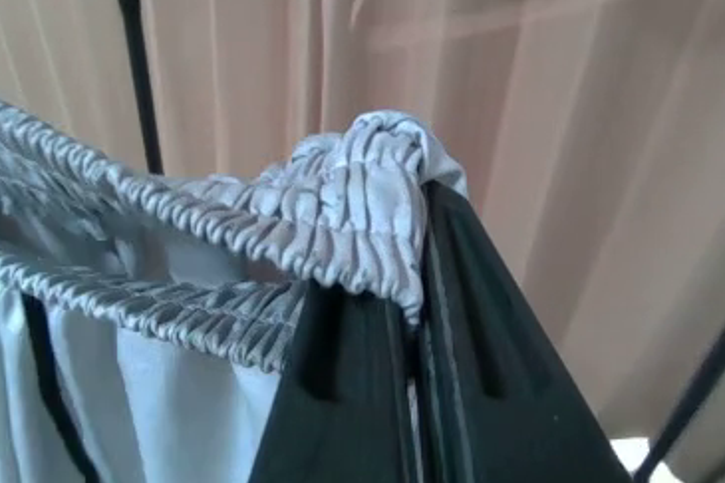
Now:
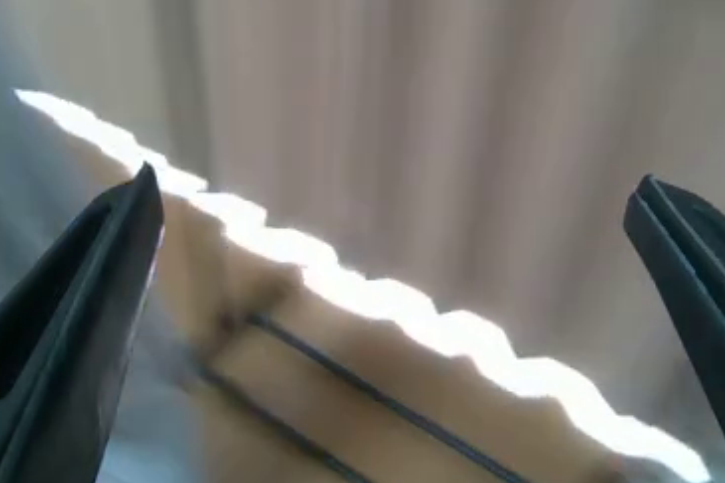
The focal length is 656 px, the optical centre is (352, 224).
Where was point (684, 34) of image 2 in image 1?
[650, 76]
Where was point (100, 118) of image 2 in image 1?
hidden
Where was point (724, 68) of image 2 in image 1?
[690, 109]
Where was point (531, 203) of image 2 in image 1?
[504, 239]
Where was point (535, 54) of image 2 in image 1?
[503, 95]
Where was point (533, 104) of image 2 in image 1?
[503, 143]
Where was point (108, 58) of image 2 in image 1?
[70, 97]
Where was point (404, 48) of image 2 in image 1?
[372, 89]
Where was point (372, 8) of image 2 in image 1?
[339, 50]
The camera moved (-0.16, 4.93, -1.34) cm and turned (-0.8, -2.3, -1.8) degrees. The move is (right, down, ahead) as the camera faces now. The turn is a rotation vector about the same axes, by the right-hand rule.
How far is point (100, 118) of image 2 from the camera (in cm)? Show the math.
In image 1: hidden, so can't triangulate
Estimated depth ≈ 138.8 cm
